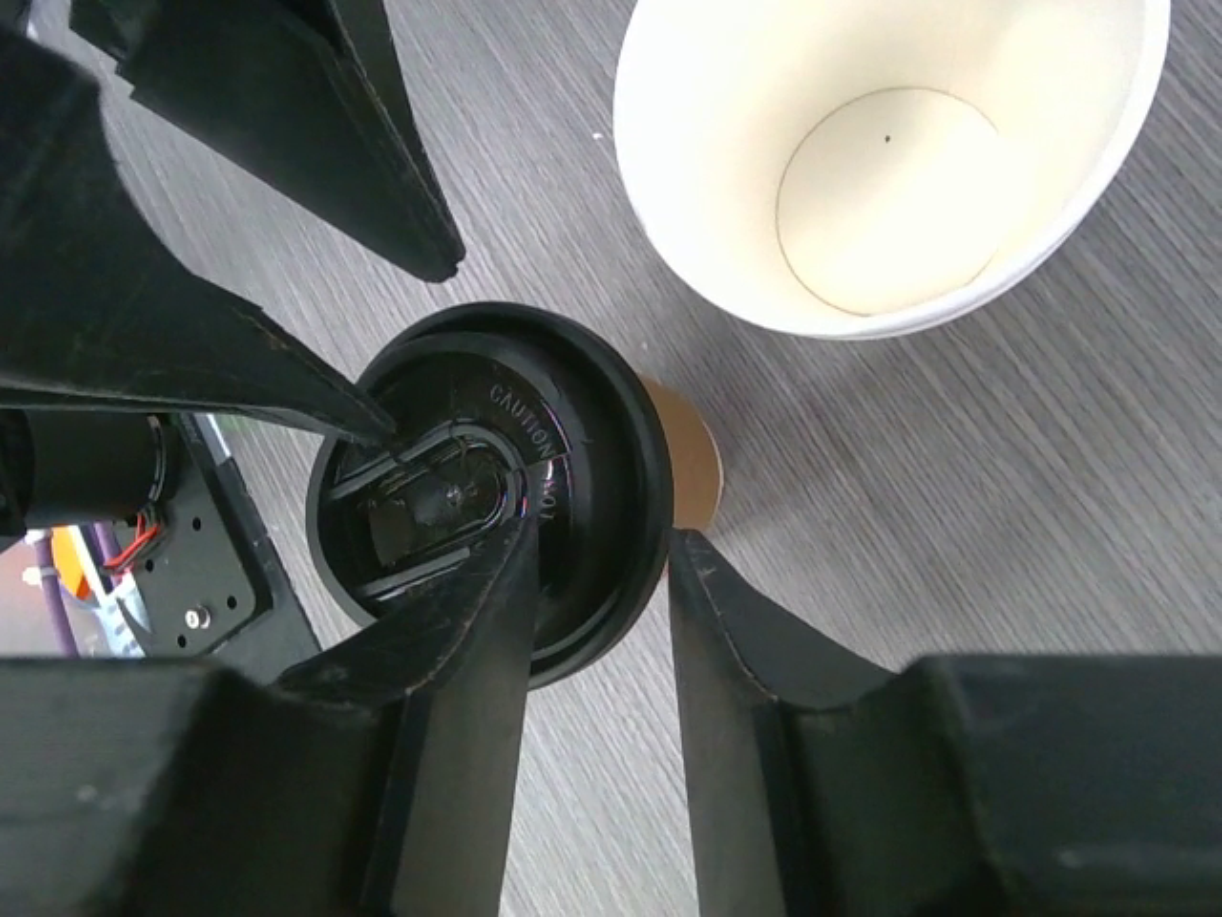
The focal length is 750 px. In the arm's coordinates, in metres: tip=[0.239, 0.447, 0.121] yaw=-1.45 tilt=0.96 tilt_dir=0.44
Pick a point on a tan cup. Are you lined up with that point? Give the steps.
Tan cup: pixel (697, 472)
Where the gripper would land, going straight down: (599, 547)
Offset right in the picture ≈ -0.001 m
Offset up in the picture ≈ 0.015 m
Picture right, in the arm's axes = (cos(yaw), sin(yaw)) = (cos(-1.45), sin(-1.45)) = (0.121, -0.993)
Picture up, in the arm's axes = (-sin(yaw), cos(yaw)) = (0.993, 0.121)
Move = offset right × picture right + offset up × picture up = -0.001 × (0.121, -0.993) + 0.015 × (0.993, 0.121) = (0.015, 0.003) m
Goal = tip + move = (0.239, 0.447) + (0.015, 0.003) = (0.254, 0.450) m
Length of the move = √(0.015² + 0.003²) = 0.015 m
Lined up (within 0.02 m)? 0.015 < 0.02, so yes
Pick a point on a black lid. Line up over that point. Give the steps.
Black lid: pixel (524, 419)
Where the gripper would land, going straight down: (599, 547)
Offset right in the picture ≈ -0.016 m
Offset up in the picture ≈ 0.026 m
Picture right, in the arm's axes = (cos(yaw), sin(yaw)) = (cos(-1.45), sin(-1.45)) = (0.121, -0.993)
Picture up, in the arm's axes = (-sin(yaw), cos(yaw)) = (0.993, 0.121)
Move = offset right × picture right + offset up × picture up = -0.016 × (0.121, -0.993) + 0.026 × (0.993, 0.121) = (0.024, 0.019) m
Goal = tip + move = (0.239, 0.447) + (0.024, 0.019) = (0.263, 0.466) m
Length of the move = √(0.024² + 0.019²) = 0.031 m
Lined up before moving (within 0.02 m)? 0.031 ≥ 0.02, so no
